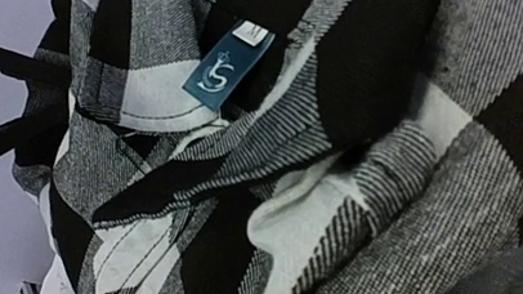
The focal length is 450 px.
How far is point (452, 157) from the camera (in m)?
0.072
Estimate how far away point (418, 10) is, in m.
0.084
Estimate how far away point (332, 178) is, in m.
0.080
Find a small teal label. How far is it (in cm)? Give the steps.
Pixel: (226, 66)
Opposite edges: (198, 101), (257, 25)
Apparent span = sqrt((257 - 198)^2 + (101 - 25)^2) = 96 px
Physical span ≈ 3.4 cm
Depth = focal length * physical span / apparent span = 450 * 3.4 / 96 = 15.9 cm
